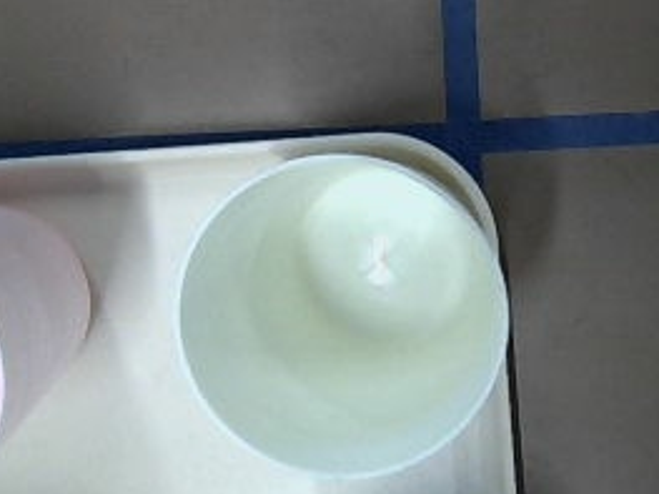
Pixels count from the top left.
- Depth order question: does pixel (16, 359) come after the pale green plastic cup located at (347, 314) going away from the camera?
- No.
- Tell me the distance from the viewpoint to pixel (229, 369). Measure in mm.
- 305 mm.
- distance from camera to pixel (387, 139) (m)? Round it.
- 0.34 m.
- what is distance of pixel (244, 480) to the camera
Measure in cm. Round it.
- 37 cm.
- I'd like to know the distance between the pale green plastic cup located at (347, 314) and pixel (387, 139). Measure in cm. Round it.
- 6 cm.
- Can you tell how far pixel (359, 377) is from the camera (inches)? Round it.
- 13 in.
